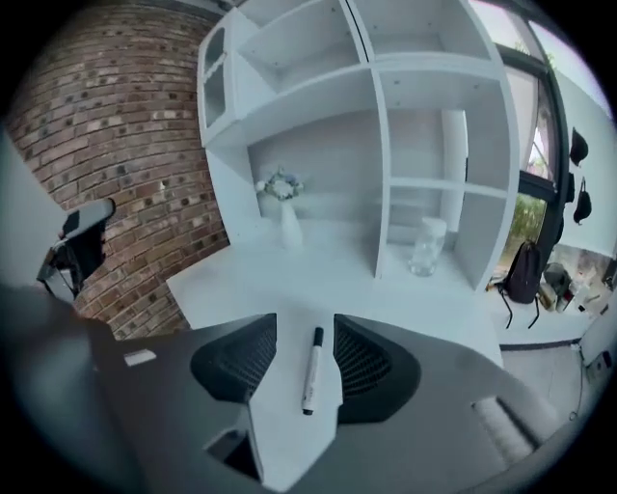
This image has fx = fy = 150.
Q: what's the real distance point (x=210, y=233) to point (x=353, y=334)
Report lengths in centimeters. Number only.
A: 88.3
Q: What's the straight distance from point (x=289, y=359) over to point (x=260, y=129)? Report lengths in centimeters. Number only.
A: 74.0
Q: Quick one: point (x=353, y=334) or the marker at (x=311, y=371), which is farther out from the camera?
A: marker at (x=311, y=371)
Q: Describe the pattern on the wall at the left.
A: reddish-brown brickwork
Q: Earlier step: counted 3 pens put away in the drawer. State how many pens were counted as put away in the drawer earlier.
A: 3 pens
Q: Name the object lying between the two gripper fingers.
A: a marker
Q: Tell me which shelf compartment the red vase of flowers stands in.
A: The vase holding the flowers is white, not red, and it stands in the lower left compartment.
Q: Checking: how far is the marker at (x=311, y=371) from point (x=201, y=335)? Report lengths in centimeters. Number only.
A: 20.9
